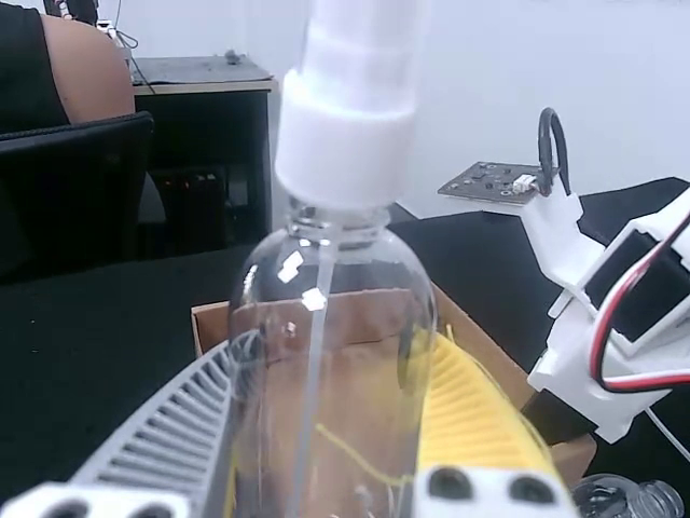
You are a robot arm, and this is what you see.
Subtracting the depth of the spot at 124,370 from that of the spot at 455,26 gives 714 millimeters.
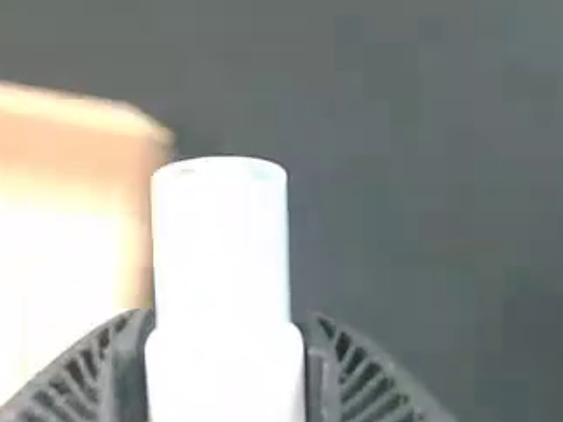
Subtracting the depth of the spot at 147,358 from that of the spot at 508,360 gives 219 millimeters.
